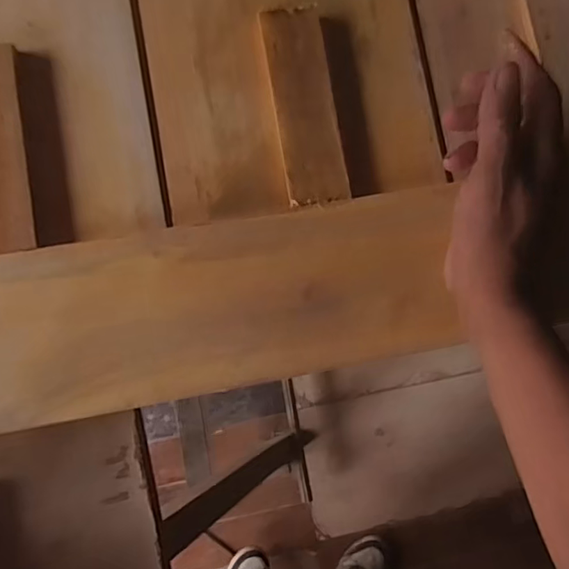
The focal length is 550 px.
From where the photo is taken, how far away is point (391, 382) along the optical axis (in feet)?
4.162

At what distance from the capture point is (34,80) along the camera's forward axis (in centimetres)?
42.7

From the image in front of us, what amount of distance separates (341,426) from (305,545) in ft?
0.905

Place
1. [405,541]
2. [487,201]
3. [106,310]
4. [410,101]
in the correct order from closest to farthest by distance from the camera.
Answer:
1. [487,201]
2. [106,310]
3. [410,101]
4. [405,541]

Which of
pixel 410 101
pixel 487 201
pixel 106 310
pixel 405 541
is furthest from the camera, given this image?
pixel 405 541

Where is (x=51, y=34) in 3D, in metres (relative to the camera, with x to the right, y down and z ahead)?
(-0.165, -0.178, 0.437)

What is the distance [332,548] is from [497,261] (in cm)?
109.0

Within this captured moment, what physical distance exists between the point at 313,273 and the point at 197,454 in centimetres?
82.6

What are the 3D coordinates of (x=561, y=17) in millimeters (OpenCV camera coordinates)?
(214, -204, 418)

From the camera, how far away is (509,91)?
314 millimetres

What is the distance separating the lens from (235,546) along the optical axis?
119.2 centimetres

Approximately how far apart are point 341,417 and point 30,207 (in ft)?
3.251

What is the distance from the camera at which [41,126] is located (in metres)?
0.421

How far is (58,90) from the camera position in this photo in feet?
1.406

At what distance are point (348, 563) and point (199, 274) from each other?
1.022 meters

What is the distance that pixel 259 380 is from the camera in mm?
380

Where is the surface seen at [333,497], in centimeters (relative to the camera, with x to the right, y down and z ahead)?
(11.6, 49.8, 124.2)

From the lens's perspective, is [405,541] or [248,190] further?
[405,541]

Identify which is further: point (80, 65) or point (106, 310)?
point (80, 65)

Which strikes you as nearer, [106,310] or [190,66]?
[106,310]

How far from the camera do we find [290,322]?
382 mm

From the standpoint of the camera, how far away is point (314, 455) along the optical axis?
125.9 centimetres

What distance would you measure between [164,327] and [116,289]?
0.040 m
